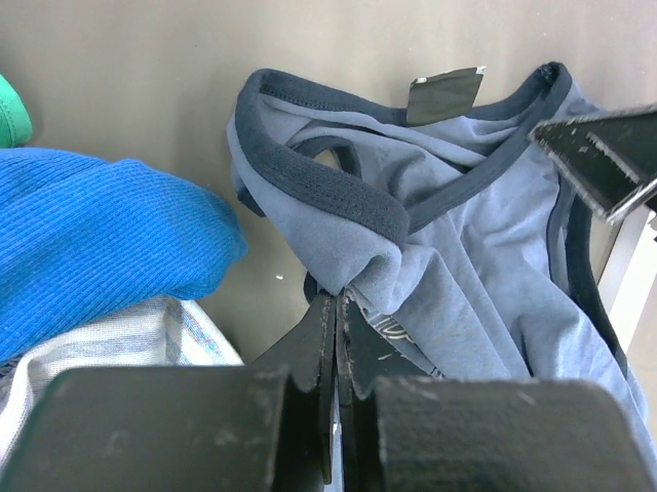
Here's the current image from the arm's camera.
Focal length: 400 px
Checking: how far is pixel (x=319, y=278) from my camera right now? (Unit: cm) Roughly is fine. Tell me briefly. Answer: The z-distance from the camera to pixel (x=319, y=278) is 14 cm.
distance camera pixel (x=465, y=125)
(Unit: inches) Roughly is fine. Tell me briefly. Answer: Along the camera's viewing axis, pixel (x=465, y=125) is 10 in out.
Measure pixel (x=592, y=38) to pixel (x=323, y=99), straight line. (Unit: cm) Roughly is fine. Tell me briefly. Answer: The 3D distance between pixel (x=592, y=38) and pixel (x=323, y=99) comes to 25 cm.
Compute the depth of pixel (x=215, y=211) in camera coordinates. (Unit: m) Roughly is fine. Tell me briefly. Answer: The distance between the lens and pixel (x=215, y=211) is 0.17 m.
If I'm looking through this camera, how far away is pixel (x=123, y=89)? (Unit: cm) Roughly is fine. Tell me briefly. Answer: Pixel (x=123, y=89) sits 21 cm from the camera.
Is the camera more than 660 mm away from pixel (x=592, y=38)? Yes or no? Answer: No.
